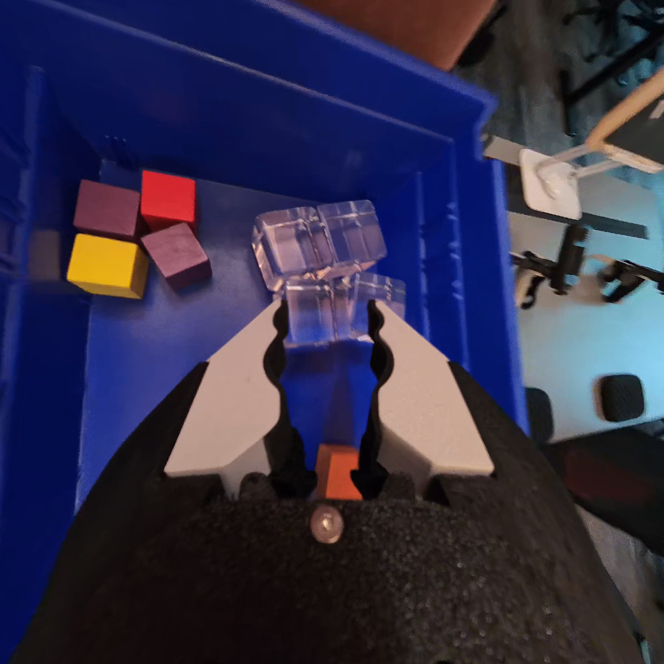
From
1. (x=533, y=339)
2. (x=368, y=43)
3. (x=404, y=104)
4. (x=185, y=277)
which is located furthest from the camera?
(x=533, y=339)

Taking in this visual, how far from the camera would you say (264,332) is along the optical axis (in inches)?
4.21

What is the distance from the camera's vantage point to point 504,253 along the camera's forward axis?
0.135 metres

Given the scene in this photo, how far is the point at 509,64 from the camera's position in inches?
77.85

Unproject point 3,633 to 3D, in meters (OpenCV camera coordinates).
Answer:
(-0.126, 0.116, 0.107)

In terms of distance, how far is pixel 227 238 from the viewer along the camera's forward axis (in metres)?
0.186

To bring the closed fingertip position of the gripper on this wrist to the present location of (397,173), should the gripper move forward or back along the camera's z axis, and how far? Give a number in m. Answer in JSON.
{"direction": "forward", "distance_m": 0.033}

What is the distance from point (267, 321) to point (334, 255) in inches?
2.99

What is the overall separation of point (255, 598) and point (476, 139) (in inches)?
7.89

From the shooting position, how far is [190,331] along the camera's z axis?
171mm

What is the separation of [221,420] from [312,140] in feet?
0.516

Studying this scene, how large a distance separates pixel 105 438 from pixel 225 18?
7.82 inches

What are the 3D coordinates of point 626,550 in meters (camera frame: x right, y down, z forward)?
(2.045, 1.519, 1.935)

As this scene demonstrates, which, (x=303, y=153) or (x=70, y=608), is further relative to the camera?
(x=303, y=153)

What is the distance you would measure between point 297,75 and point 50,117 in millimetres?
111

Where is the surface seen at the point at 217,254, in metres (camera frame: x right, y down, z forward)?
(-0.075, -0.051, 0.182)

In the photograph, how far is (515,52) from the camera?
6.603ft

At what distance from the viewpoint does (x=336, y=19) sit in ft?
0.523

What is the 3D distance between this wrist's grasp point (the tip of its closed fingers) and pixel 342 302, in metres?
0.019

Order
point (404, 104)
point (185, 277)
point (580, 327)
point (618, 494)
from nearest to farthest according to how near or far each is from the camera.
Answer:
point (404, 104) < point (185, 277) < point (618, 494) < point (580, 327)

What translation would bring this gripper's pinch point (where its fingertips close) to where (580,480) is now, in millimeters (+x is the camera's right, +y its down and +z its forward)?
(511, 320, 421)

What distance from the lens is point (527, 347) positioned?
2.166ft

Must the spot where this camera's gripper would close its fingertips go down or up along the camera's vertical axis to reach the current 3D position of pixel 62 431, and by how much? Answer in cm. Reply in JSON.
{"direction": "down", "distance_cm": 6.3}

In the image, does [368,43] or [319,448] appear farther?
[319,448]

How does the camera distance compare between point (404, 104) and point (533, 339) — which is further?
point (533, 339)

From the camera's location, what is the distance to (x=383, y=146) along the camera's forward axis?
0.163 meters

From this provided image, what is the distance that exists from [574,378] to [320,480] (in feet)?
2.702
